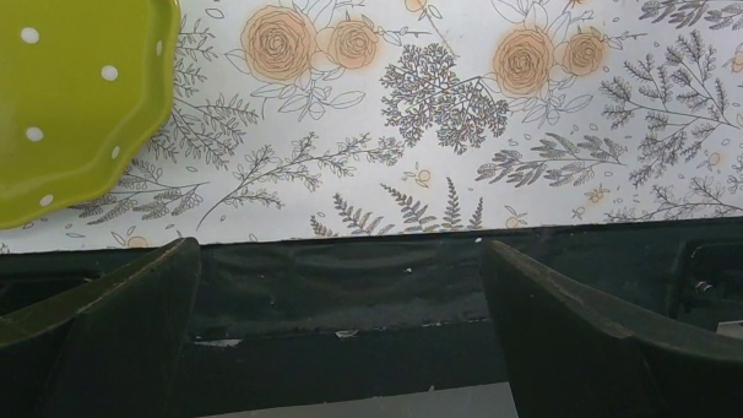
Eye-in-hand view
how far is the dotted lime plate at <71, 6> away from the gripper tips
about 184 millimetres
